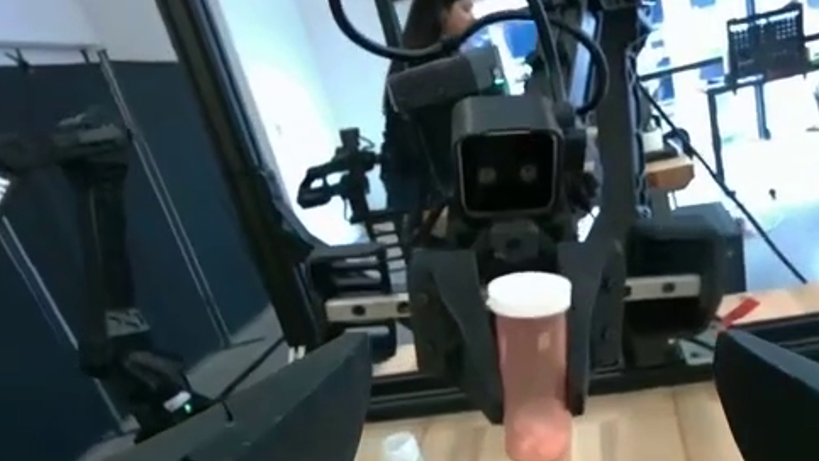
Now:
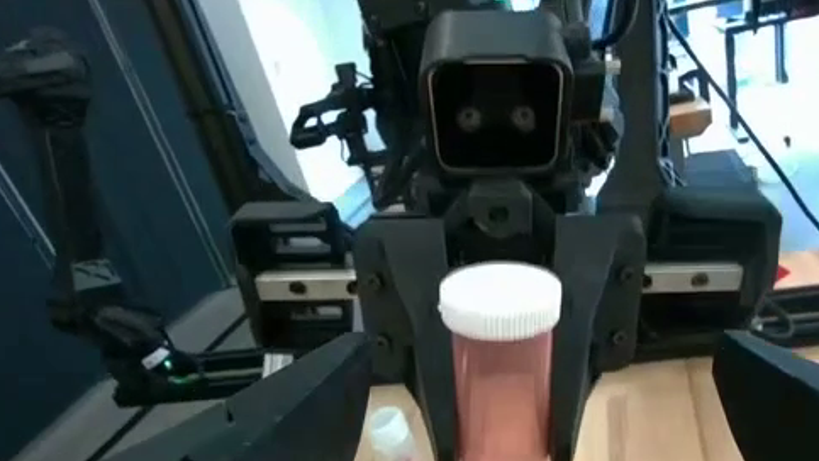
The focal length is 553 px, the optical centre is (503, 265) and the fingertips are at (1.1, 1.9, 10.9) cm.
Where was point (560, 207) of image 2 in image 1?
[559, 237]
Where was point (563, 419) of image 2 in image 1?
[576, 380]
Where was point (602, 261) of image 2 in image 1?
[594, 273]
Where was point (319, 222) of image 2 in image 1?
[372, 259]
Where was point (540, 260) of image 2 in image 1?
[551, 270]
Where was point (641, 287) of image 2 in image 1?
[623, 296]
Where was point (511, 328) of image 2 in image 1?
[538, 310]
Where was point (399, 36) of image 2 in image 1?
[420, 112]
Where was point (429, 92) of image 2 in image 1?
[459, 157]
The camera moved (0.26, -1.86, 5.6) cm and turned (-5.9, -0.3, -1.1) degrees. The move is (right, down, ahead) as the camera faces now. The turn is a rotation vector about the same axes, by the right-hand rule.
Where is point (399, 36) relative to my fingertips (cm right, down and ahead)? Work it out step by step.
Same point in image 1: (420, 112)
Lens distortion: small
With the camera's turn undone = (420, 112) rotated by (5.9, 0.3, 1.1) degrees = (424, 47)
Disparity in x = 424 - 399 = 25 px
Pixels from centre = 424 - 503 = -79 px
Depth = (focal length * move right - pixels from centre * move ahead) / disparity = (553 * 0.26 - (-79) * 5.6) / 25 = (143.78 - (-442.4)) / 25 = 586.18 / 25 = 23.4 cm
Right of the camera = (x - centre x) * depth / focal length = (399 - 503) * 23.4 / 553 = -4.4 cm
Down from the camera = (y - centre y) * depth / focal length = (36 - 265) * 23.4 / 553 = -9.7 cm
Offset = (right, down, depth) - fingertips = (-4.4, -9.7, 23.4) - (1.1, 1.9, 10.9) = (-5.5, -11.6, 12.5) cm
Between the fingers? no
